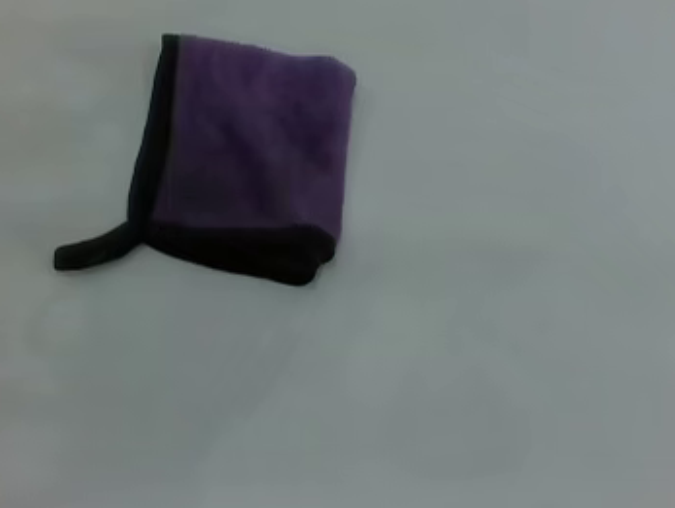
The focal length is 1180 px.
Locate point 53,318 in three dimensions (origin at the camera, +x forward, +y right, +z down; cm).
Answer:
(53.5, -12.9, 2.9)

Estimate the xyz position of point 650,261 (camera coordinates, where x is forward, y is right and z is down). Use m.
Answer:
(0.552, 0.145, 0.004)

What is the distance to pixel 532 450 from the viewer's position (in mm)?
505

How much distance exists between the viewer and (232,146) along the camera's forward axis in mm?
579

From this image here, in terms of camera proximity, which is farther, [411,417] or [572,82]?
[572,82]

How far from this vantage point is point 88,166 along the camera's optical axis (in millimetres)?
578

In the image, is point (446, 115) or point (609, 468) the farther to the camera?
point (446, 115)

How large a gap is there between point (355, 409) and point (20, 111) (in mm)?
233

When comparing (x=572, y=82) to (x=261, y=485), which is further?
(x=572, y=82)

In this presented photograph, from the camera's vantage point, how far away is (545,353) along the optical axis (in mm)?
529

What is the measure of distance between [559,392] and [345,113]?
175 millimetres

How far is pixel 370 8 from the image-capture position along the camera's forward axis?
0.628 metres

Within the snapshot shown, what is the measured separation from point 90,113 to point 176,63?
0.167ft

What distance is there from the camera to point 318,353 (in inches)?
20.80

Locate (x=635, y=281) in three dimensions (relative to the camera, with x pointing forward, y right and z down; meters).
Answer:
(0.547, 0.136, 0.013)

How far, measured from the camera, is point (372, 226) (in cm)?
56.2

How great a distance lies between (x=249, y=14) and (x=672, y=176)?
0.231 meters

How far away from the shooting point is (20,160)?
0.581m

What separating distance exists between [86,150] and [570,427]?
0.876ft

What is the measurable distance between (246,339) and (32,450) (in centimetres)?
10.4

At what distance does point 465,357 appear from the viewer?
0.528 m
